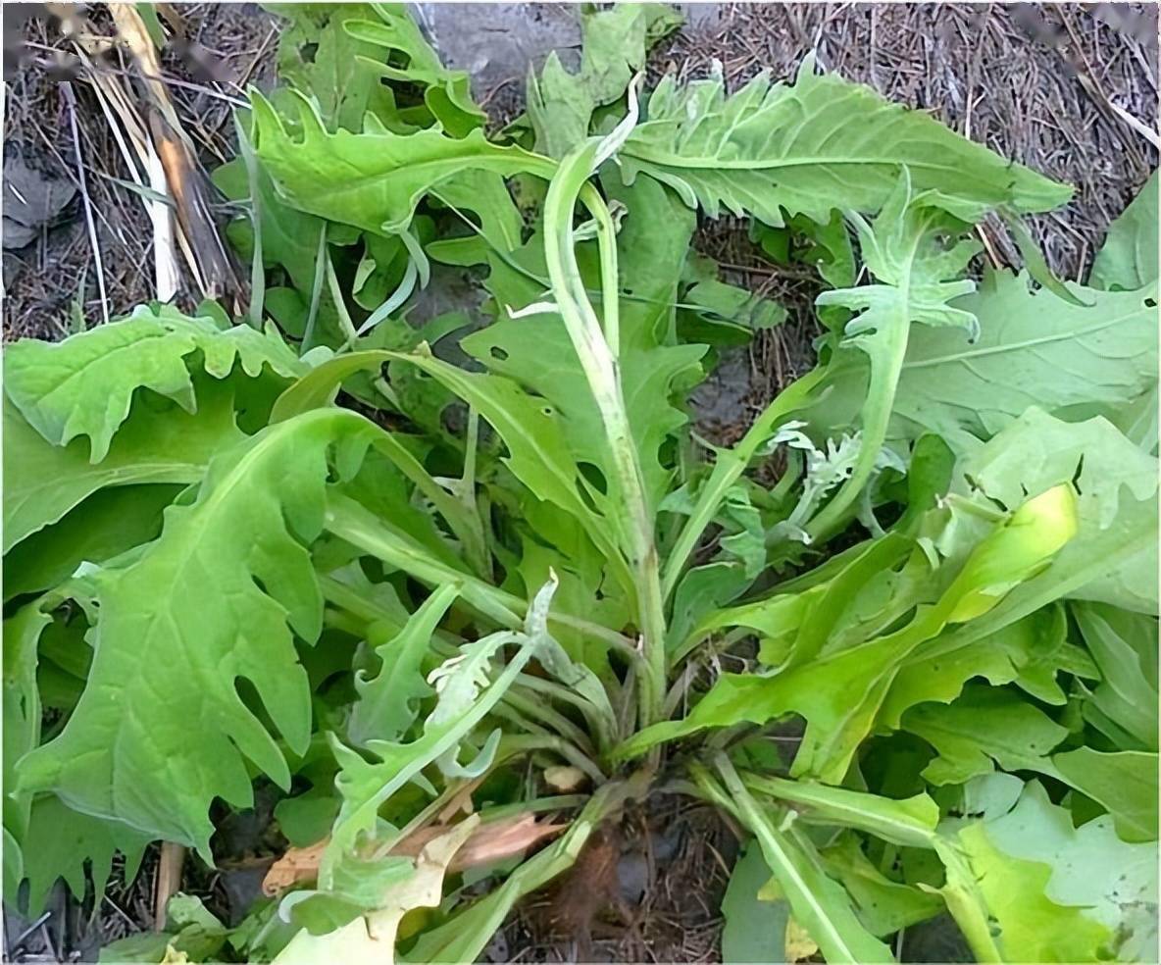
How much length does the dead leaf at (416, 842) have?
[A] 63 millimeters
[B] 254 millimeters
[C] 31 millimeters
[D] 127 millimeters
D
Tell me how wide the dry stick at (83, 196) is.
3 millimeters
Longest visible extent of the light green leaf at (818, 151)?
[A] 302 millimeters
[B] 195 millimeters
B
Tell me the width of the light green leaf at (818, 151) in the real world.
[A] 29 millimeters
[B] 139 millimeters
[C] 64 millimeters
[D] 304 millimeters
C
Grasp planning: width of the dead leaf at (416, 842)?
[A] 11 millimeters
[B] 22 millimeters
B
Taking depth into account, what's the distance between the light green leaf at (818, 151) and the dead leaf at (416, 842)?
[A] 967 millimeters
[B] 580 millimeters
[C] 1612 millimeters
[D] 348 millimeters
D
